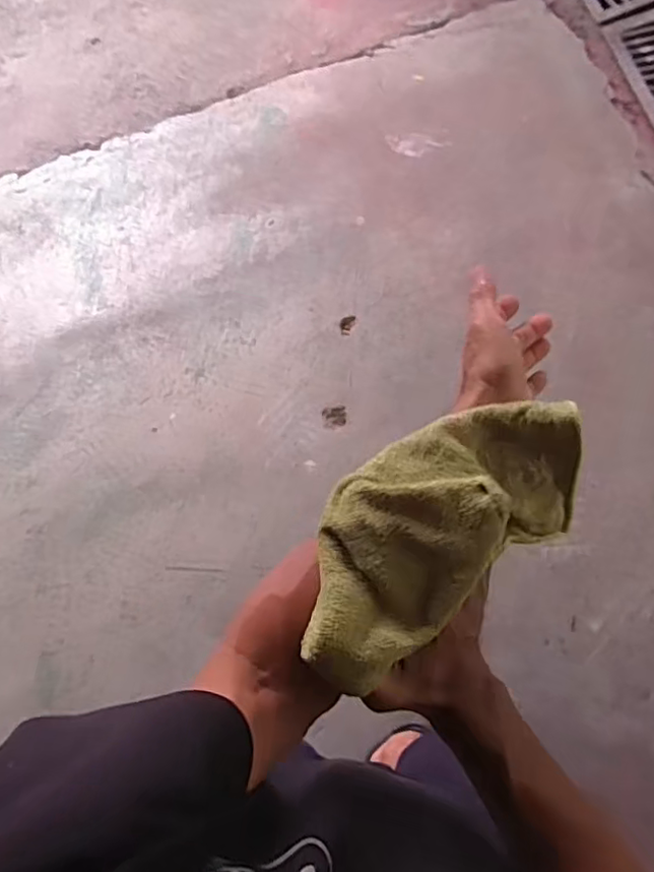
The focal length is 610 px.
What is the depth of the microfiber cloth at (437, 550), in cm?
38.7
